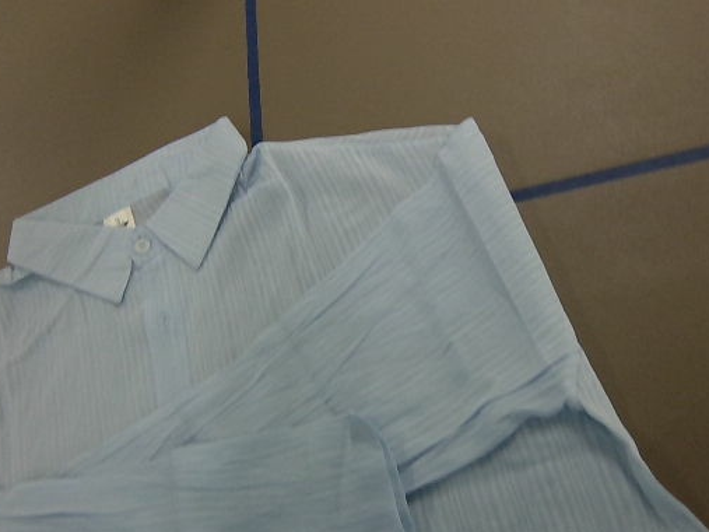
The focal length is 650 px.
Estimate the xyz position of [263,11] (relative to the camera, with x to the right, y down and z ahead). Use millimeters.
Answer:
(-79, -223, 581)

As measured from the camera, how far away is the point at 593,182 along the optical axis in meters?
0.42

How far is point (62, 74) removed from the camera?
24.45 inches

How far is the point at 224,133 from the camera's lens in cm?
52.9

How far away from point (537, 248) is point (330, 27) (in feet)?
0.88

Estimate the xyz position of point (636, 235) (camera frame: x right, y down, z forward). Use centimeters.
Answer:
(17.7, -1.9, 39.9)

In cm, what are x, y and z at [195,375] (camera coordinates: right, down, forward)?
(-10.8, 7.5, 44.2)

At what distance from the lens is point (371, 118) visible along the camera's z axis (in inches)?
19.62

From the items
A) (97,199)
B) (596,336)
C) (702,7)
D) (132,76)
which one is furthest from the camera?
(132,76)

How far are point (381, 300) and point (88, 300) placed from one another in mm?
229

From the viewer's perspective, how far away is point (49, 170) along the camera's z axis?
1.879ft

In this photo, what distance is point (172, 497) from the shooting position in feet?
1.34

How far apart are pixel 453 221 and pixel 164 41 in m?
0.34

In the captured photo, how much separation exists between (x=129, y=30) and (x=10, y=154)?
15.7cm

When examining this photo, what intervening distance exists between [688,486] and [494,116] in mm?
273

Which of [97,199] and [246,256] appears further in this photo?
[97,199]

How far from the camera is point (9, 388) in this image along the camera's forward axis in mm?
484

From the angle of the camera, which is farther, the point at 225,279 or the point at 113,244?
the point at 113,244

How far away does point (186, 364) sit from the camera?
1.470ft

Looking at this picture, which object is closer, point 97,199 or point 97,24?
point 97,199

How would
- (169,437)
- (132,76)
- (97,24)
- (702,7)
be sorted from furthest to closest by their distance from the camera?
(97,24)
(132,76)
(702,7)
(169,437)

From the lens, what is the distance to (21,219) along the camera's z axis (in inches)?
21.78

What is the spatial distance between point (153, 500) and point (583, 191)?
34.2 centimetres
